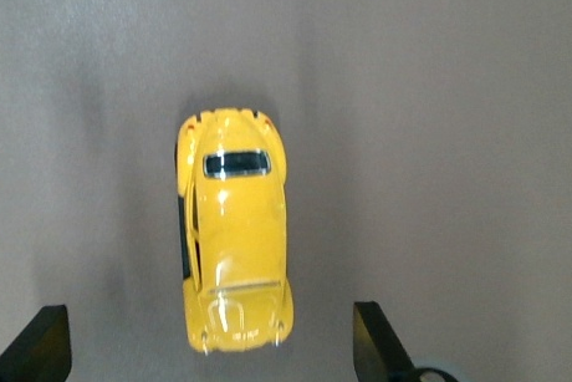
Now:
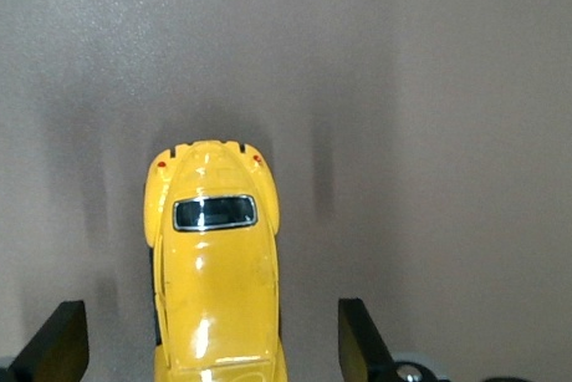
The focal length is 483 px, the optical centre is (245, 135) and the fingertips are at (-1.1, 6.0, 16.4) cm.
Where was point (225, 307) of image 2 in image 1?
[244, 239]
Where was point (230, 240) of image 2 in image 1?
[248, 186]
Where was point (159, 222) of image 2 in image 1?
[191, 172]
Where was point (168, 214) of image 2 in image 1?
[199, 165]
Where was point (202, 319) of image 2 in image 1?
[225, 250]
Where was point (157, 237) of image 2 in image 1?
[189, 184]
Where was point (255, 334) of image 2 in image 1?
[269, 262]
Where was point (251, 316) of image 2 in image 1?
[265, 247]
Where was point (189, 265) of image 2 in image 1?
[215, 205]
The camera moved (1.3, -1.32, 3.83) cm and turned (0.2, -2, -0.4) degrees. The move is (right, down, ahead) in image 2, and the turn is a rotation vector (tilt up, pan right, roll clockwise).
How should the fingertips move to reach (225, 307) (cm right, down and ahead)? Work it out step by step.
Match in image 1: (244, 239)
Lens distortion: small
Corrected for the turn = (244, 239) rotated by (-0.2, 2, 0.4) degrees = (260, 241)
Shift in y = 241 - 307 = -66 px
Pixels from centre = 241 - 135 = 106 px
Depth = (focal length * move down - pixels from centre * move ahead) / shift = (483 * (-1.32) - 106 * 3.83) / (-66) = (-637.56 - 405.98) / (-66) = -1043.54 / (-66) = 15.8 cm
Right of the camera = (x - centre x) * depth / focal length = (225 - 245) * 15.8 / 483 = -0.7 cm
Down from the camera = (y - centre y) * depth / focal length = (307 - 135) * 15.8 / 483 = 5.6 cm
Offset = (right, down, depth) - fingertips = (-0.7, 5.6, 15.8) - (-1.1, 6.0, 16.4) = (0.4, -0.4, -0.6) cm
Between the fingers? yes
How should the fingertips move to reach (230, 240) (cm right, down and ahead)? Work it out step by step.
Match in image 1: (248, 186)
Lens distortion: small
Corrected for the turn = (248, 186) rotated by (-0.2, 2, 0.4) degrees = (265, 188)
Shift in y = 188 - 240 = -52 px
Pixels from centre = 188 - 135 = 53 px
Depth = (focal length * move down - pixels from centre * move ahead) / shift = (483 * (-1.32) - 53 * 3.83) / (-52) = (-637.56 - 202.99) / (-52) = -840.55 / (-52) = 16.2 cm
Right of the camera = (x - centre x) * depth / focal length = (230 - 245) * 16.2 / 483 = -0.5 cm
Down from the camera = (y - centre y) * depth / focal length = (240 - 135) * 16.2 / 483 = 3.5 cm
Offset = (right, down, depth) - fingertips = (-0.5, 3.5, 16.2) - (-1.1, 6.0, 16.4) = (0.6, -2.5, -0.2) cm
Between the fingers? no
